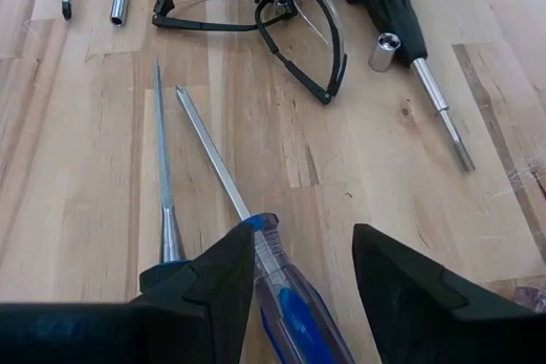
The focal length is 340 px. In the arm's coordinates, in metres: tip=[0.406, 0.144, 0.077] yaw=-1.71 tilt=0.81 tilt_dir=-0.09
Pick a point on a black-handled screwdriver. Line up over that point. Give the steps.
Black-handled screwdriver: at (387, 2)
Spot straight below the gripper: (301, 269)
Gap right in the image ≈ 0.067 m
Gap up in the image ≈ 0.185 m
Image right, in the arm's axes = (cos(yaw), sin(yaw)) = (cos(-1.71), sin(-1.71)) = (-0.139, -0.990)
Image up, in the arm's axes = (-sin(yaw), cos(yaw)) = (0.990, -0.139)
Move = gap right · image right + gap up · image up = 0.067 · (-0.139, -0.990) + 0.185 · (0.990, -0.139) = (0.174, -0.092) m
Target = tip + move = (0.406, 0.144) + (0.174, -0.092) = (0.580, 0.052) m
Distance to move = √(0.174² + (-0.092)²) = 0.197 m
Already lined up (within 0.02 m)? 0.197 ≥ 0.02, so no
